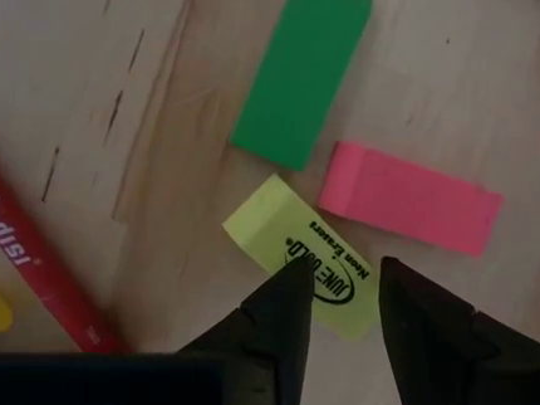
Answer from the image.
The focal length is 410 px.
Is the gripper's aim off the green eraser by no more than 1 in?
Nope
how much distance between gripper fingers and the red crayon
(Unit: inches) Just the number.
3.2
